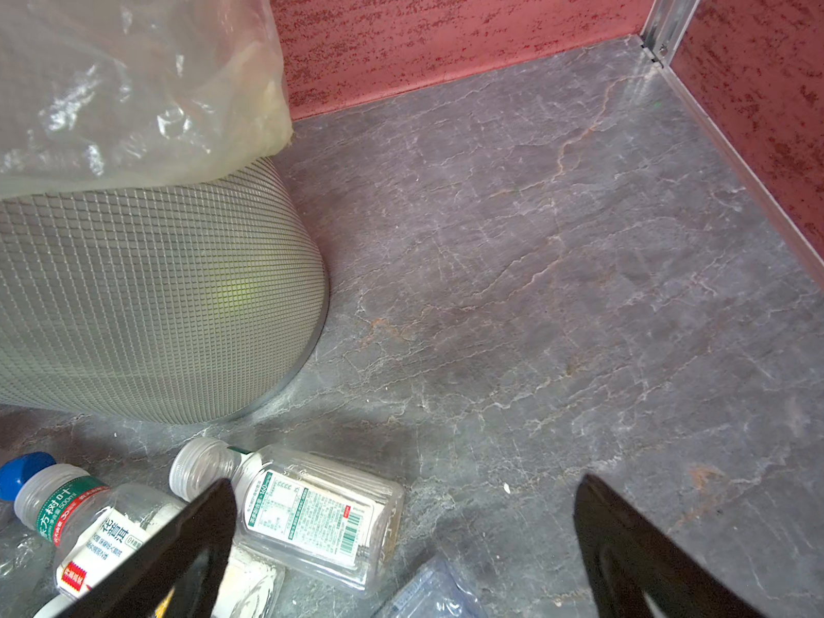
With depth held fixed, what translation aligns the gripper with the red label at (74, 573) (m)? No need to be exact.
left 0.20, then down 0.15

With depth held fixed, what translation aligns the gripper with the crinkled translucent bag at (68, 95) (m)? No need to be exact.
left 0.09, then up 0.09

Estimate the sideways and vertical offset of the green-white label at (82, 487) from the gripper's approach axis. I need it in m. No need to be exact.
left 0.24, then down 0.15

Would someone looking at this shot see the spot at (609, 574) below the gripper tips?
yes

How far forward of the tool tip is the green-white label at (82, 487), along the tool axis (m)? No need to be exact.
0.11

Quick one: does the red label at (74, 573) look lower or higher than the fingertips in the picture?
lower

